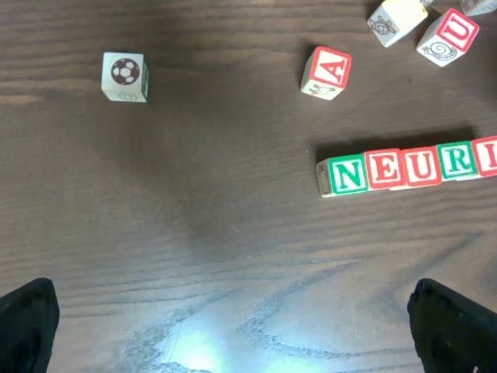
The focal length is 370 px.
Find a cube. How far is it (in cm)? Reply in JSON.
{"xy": [401, 12], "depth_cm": 29.8}
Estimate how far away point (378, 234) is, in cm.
31.2
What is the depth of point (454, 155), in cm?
29.4
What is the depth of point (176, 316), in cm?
29.0
